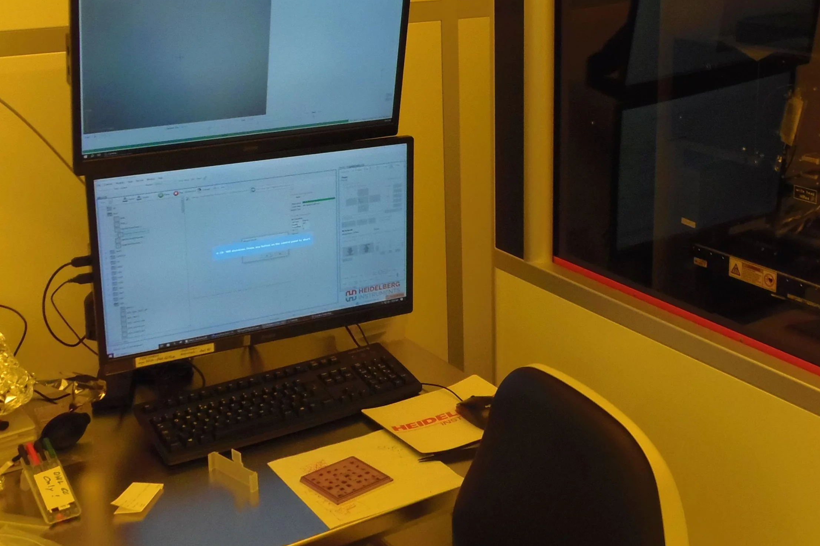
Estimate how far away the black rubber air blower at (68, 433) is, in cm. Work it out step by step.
Edges: (86, 412), (55, 450)
Actual size ≈ 7.9 cm
Size in the image = sqrt((86 - 55)^2 + (450 - 412)^2) = 49 px
Focal length ≈ 1070 px
Depth = focal length * actual size / size in the image = 1070 * 7.9 / 49 = 172.5 cm
